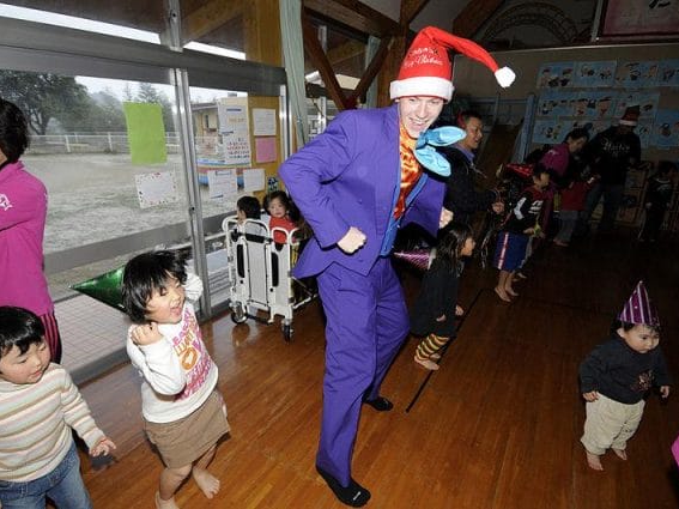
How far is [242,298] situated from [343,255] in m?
1.90

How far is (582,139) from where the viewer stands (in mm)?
4835

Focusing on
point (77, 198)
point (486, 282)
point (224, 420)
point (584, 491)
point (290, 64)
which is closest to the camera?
point (224, 420)

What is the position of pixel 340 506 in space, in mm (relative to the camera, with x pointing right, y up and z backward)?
(3, -1150, -1771)

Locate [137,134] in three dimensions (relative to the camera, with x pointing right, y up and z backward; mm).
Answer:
(-1385, 818, -2585)

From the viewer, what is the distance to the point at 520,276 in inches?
185

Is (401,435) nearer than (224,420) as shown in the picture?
No

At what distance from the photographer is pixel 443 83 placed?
1.57 meters

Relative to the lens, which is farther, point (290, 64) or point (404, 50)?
point (404, 50)

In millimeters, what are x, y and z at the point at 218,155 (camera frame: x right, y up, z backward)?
(-1080, 884, -3398)

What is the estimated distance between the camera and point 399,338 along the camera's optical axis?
6.60 feet

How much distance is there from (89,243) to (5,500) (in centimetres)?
158

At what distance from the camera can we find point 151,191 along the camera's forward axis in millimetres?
2765

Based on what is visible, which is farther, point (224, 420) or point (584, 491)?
point (584, 491)

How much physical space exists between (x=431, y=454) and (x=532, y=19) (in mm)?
8975

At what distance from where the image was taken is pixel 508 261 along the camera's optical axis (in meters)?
3.84

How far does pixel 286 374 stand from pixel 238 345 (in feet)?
1.81

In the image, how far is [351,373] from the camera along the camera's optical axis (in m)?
1.64

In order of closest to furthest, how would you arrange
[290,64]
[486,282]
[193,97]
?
[193,97]
[290,64]
[486,282]

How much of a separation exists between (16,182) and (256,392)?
1.75 metres

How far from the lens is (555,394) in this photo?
2.63 metres

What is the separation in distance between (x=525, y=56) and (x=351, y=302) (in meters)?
8.22

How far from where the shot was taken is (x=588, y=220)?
6.55 meters
